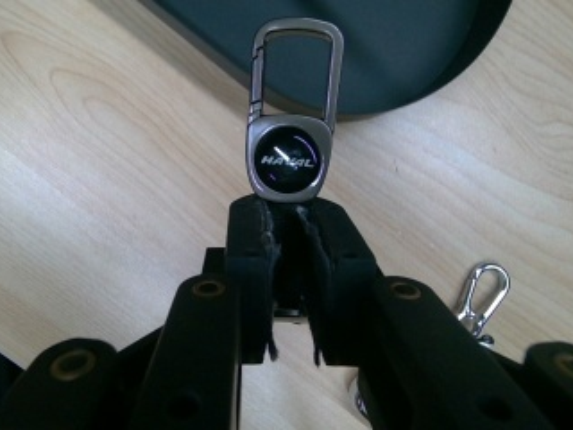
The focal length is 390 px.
**Question:** Depth-wise, which is further back, point <385, 258> or the metal keychain at <287, 156>?
**Answer:** point <385, 258>

**Question:** Camera-to-point <529, 192> range, in millimeters? Roughly is fine.
**Answer:** 229 mm

**Question:** Work out how far point <496, 85> is from the metal keychain at <287, 156>. (Unit: millimeters) Roughly is fine.
**Answer:** 193 mm

